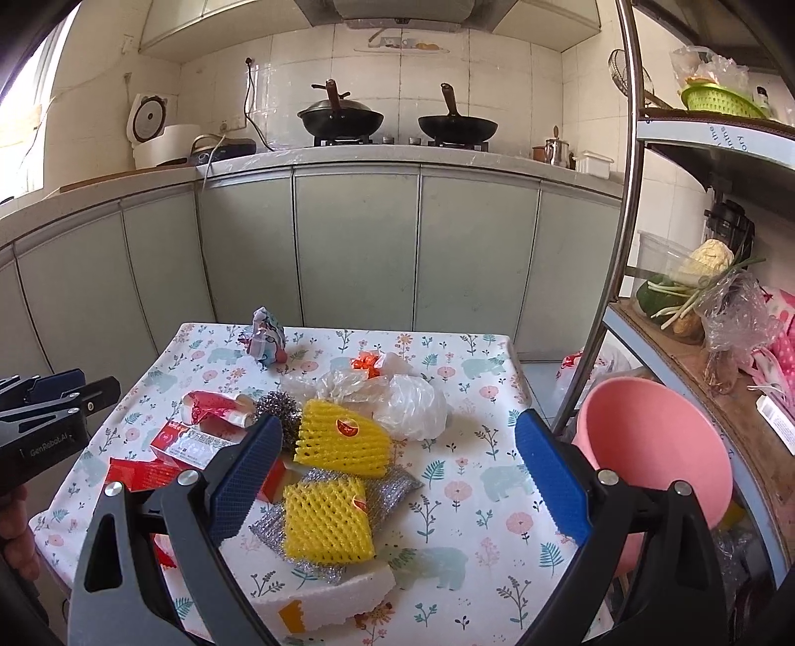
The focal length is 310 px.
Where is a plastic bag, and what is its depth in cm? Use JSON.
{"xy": [412, 409], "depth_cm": 25.3}
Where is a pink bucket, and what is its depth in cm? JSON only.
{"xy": [639, 429], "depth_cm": 30.0}
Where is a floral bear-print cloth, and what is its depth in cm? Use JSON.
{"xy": [473, 548], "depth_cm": 18.2}
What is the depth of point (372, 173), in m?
0.836
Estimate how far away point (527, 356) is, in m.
1.169
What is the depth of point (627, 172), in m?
0.411
